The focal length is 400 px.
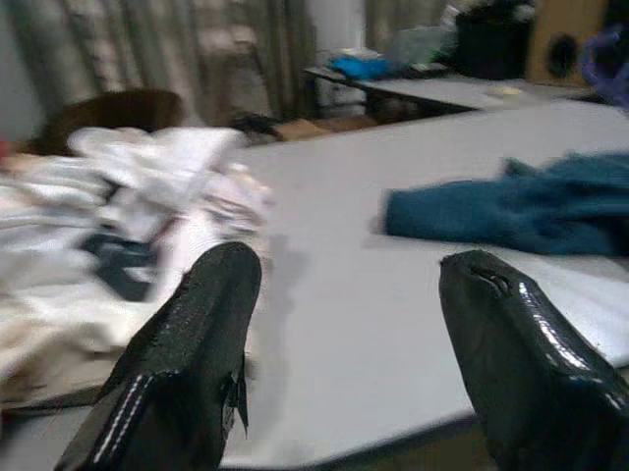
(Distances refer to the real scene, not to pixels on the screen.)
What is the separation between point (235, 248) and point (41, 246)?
0.740 ft

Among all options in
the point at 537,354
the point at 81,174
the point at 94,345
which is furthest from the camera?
the point at 81,174

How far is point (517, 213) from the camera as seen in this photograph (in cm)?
39.3

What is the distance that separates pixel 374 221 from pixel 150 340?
16.75 inches

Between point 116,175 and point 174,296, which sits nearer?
point 174,296

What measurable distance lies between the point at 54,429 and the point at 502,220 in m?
0.397

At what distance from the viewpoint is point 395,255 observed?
404mm

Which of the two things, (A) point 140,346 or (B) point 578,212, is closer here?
(A) point 140,346

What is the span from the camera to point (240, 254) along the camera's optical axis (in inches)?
3.68

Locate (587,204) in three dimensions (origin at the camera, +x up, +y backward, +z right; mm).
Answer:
(29, -372, 258)

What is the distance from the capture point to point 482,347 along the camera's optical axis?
7.8cm

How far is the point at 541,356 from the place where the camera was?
2.44 inches

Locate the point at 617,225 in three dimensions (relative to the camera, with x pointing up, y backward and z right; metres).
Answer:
(0.009, -0.364, 0.281)

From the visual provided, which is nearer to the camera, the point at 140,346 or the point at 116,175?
the point at 140,346

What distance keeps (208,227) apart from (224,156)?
0.338 feet

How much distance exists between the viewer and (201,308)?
69 mm

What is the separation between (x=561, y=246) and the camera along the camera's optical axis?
1.213ft

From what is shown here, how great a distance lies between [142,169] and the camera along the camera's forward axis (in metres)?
0.322

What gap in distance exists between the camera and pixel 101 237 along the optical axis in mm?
273

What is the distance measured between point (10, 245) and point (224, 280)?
0.832 ft

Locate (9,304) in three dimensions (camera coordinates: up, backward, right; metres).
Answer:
(-0.043, -0.241, -0.189)

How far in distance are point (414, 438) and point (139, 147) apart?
1.052 feet

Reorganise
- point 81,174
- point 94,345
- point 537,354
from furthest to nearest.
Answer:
point 81,174
point 94,345
point 537,354
